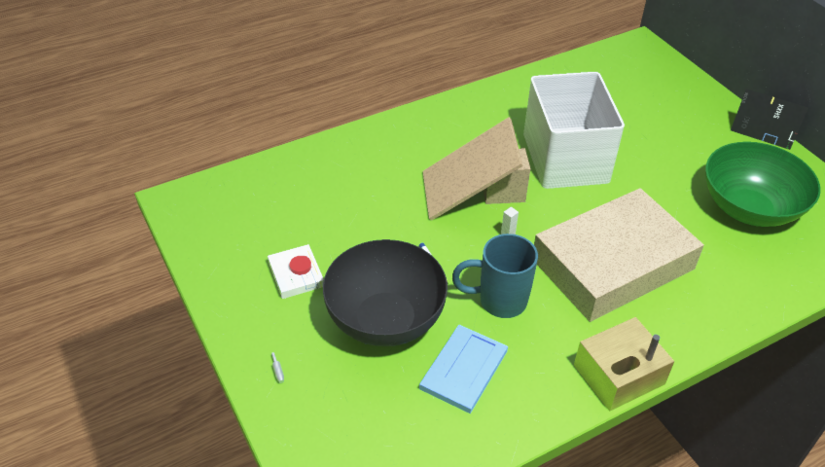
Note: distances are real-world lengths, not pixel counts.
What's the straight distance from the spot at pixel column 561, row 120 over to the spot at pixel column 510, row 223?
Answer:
0.288 metres
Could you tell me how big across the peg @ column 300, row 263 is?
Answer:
0.031 metres
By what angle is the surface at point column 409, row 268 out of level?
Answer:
55 degrees
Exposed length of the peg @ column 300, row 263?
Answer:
0.008 metres
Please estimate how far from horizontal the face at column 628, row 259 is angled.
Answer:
0 degrees
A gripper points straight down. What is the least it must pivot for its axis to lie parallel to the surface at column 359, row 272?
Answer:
39 degrees
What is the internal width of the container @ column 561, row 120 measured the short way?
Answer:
0.109 metres
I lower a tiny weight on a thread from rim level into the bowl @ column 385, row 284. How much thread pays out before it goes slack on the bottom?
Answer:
0.064 metres
